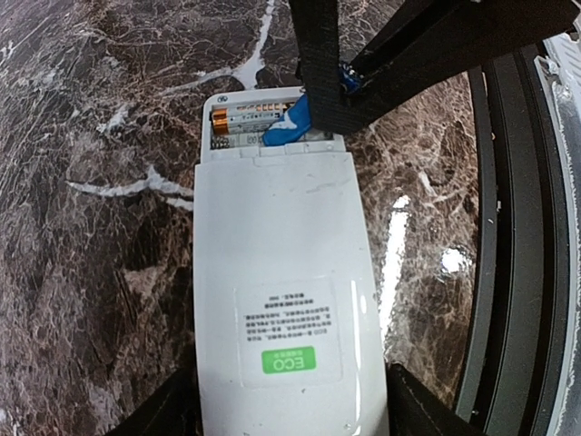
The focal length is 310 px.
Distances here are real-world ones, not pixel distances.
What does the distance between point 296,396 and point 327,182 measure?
0.217 ft

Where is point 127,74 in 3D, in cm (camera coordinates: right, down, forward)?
(-8.2, -7.7, 13.9)

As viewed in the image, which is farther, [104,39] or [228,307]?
[104,39]

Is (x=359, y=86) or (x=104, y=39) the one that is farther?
(x=104, y=39)

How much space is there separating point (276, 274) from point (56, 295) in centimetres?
9.6

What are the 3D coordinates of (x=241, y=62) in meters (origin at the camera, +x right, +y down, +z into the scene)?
(-0.020, -0.076, 0.138)

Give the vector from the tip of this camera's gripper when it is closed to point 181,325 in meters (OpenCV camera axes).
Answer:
(-0.039, -0.016, 0.010)

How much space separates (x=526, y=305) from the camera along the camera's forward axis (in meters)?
0.100

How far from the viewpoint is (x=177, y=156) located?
12.2 centimetres

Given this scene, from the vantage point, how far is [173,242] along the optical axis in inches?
4.40

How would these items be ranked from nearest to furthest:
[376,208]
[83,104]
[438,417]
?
1. [438,417]
2. [376,208]
3. [83,104]

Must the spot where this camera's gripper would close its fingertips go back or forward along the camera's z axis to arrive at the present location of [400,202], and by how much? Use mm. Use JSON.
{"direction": "forward", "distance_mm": 22}

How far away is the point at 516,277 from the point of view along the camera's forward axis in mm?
104

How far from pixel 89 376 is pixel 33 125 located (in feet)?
0.454

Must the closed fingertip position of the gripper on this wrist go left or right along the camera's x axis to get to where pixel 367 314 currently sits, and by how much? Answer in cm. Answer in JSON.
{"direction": "right", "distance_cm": 2.2}

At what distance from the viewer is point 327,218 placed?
0.095 meters

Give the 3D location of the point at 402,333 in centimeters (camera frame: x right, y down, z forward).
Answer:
(4.3, 4.1, 10.0)

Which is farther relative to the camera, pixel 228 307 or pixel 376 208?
pixel 376 208

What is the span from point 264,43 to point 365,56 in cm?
7.5

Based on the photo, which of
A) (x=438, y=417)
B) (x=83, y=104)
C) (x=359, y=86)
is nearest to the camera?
(x=438, y=417)

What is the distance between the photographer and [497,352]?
0.096 m

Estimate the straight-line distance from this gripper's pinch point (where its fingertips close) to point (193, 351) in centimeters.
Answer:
3.5

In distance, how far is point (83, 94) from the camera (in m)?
0.137

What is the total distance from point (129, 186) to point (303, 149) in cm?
7.3

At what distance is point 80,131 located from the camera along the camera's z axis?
0.129m

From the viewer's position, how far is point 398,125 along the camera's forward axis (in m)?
0.125

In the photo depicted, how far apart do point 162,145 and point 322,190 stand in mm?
73
